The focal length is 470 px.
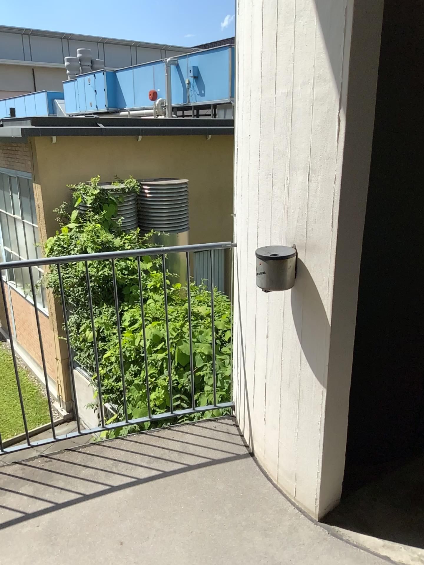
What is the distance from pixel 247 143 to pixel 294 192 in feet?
1.39

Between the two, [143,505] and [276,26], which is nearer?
[276,26]

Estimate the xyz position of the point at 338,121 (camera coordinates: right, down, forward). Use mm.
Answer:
(419, -512, 1554)

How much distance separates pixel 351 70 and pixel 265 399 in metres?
1.43

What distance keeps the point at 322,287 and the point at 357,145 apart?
1.67 feet

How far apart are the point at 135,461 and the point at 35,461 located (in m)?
0.49

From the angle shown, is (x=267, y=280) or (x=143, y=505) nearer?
(x=267, y=280)

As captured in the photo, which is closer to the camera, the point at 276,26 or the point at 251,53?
the point at 276,26

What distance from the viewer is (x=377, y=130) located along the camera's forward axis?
12.3ft

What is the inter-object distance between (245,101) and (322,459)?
1.55 meters

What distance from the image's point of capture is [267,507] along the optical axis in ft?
6.76

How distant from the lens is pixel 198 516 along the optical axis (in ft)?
6.62

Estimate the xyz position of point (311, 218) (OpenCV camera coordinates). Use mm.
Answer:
(365, -210, 1711)

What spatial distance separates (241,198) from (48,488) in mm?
1607

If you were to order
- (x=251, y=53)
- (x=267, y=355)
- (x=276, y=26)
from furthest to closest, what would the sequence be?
1. (x=267, y=355)
2. (x=251, y=53)
3. (x=276, y=26)

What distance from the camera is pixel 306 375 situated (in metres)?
1.86

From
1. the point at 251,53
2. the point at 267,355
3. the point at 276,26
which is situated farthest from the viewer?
the point at 267,355

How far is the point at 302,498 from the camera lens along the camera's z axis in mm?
2020

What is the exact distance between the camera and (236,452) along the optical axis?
2.40 metres

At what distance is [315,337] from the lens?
1798mm

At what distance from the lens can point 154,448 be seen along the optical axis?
8.01 ft

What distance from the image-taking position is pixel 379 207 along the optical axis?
12.7ft

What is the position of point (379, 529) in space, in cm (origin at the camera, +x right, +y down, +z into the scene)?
(70, 105, 195)
